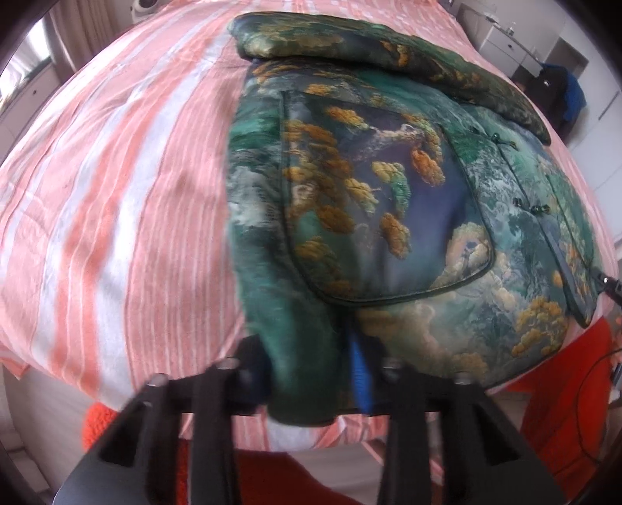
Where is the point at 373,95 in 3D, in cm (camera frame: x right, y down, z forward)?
(5.6, -14.2, 17.0)

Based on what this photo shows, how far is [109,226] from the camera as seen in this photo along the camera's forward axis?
5.32 inches

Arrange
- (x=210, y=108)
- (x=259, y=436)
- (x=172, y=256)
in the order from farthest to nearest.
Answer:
(x=210, y=108)
(x=172, y=256)
(x=259, y=436)

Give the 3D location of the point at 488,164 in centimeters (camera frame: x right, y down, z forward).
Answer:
(16.3, -8.6, 16.2)

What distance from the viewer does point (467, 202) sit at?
14.0 centimetres

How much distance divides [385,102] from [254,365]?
212mm

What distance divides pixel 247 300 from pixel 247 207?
4.6cm

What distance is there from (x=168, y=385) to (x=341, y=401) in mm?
77

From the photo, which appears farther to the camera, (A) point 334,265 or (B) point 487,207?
(B) point 487,207

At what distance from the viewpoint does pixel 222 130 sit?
0.17 meters

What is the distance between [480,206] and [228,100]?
9.44 inches

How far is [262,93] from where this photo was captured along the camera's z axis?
0.16 metres

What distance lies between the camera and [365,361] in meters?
0.08

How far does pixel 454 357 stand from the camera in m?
0.12

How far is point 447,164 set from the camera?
14.9cm

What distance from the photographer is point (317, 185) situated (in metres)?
0.12

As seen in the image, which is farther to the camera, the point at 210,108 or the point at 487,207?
the point at 210,108

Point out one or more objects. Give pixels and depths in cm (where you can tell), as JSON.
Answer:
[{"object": "green padded jacket", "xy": [381, 202], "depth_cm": 13.2}, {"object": "orange-red rug", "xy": [564, 408]}, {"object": "bed", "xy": [117, 194], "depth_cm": 14.5}]
